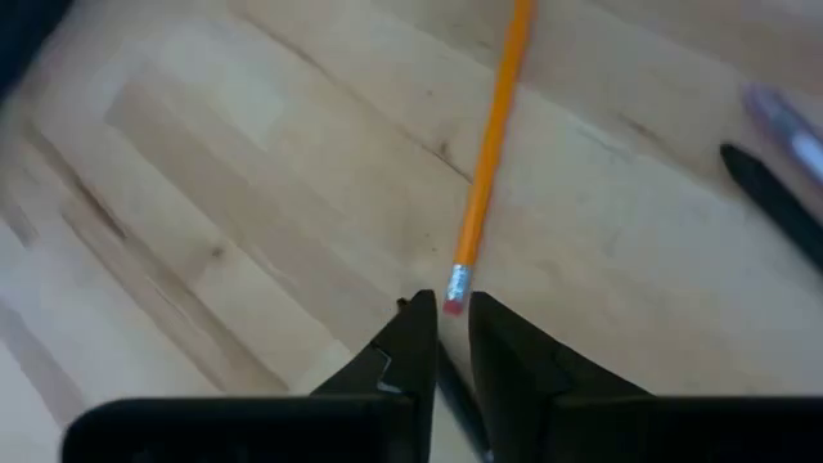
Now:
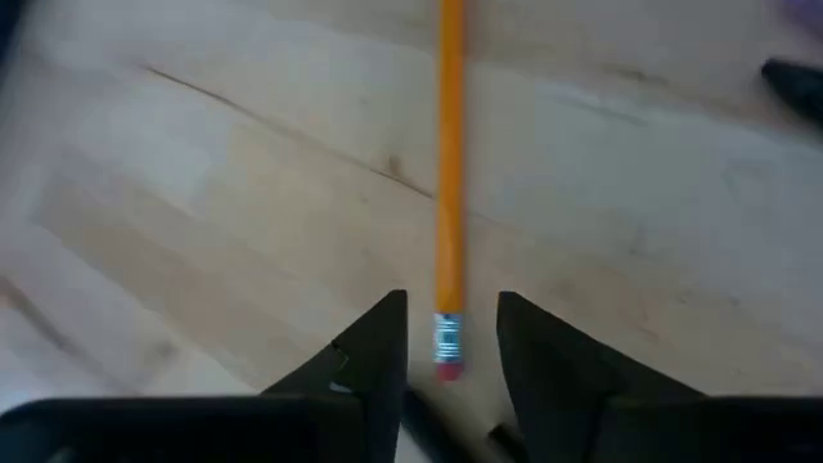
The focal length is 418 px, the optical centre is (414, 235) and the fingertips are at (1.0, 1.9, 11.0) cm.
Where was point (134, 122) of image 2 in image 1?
[220, 57]
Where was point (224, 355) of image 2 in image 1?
[278, 272]
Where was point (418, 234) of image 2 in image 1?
[451, 204]
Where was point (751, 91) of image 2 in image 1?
[710, 159]
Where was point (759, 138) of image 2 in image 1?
[707, 193]
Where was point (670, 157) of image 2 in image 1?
[646, 191]
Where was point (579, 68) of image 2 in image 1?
[598, 110]
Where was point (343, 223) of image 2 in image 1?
[393, 183]
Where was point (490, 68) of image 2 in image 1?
[533, 92]
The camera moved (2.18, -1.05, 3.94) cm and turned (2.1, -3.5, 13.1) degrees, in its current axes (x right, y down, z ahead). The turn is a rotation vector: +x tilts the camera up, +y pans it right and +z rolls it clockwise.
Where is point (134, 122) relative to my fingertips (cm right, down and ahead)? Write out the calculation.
Same point in image 1: (220, 57)
Lens distortion: small
Corrected for the turn = (220, 57) rotated by (-2.1, 3.5, -13.1) degrees = (220, 123)
Parallax in x = 220 − 134 = 86 px
Pixels from centre = 220 − 414 = -194 px
Depth = (focal length × move right − pixels from centre × move ahead) ÷ parallax = (418 × 2.18 − (-194) × 3.94) ÷ 86 = (911.24 − (-764.36)) ÷ 86 = 1675.6 ÷ 86 = 19.5 cm
Right of the camera ≈ -13.3 cm
Down from the camera ≈ -5.3 cm
From the fingertips = (right, down, depth) − fingertips = (-13.3, -5.3, 19.5) − (1.0, 1.9, 11.0) = (-14.3, -7.2, 8.5) cm
Between the fingers? no
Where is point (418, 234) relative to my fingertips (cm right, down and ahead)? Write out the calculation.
Same point in image 1: (451, 204)
Lens distortion: small
Corrected for the turn = (451, 204) rotated by (-2.1, 3.5, -13.1) degrees = (470, 209)
Parallax in x = 470 − 418 = 52 px
Pixels from centre = 470 − 414 = 56 px
Depth = (focal length × move right − pixels from centre × move ahead) ÷ parallax = (418 × 2.18 − 56 × 3.94) ÷ 52 = (911.24 − 220.64) ÷ 52 = 690.6 ÷ 52 = 13.3 cm
Right of the camera = (x − centre x) × depth ÷ focal length = (418 − 414) × 13.3 ÷ 418 = 0.1 cm
Down from the camera = (y − centre y) × depth ÷ focal length = (234 − 235) × 13.3 ÷ 418 = 0.0 cm
From the fingertips = (right, down, depth) − fingertips = (0.1, 0.0, 13.3) − (1.0, 1.9, 11.0) = (-0.9, -1.9, 2.3) cm
Between the fingers? no
